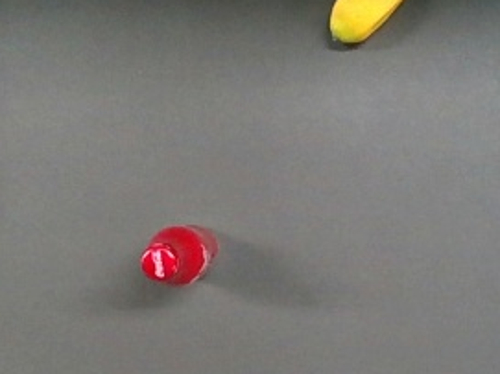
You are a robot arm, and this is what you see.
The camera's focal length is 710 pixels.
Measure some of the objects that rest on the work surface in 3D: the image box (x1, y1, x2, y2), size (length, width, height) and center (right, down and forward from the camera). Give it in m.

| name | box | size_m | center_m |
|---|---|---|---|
| red bottle | [140, 225, 218, 286] | [0.047, 0.039, 0.185] | [-0.057, 0.057, 0.625] |

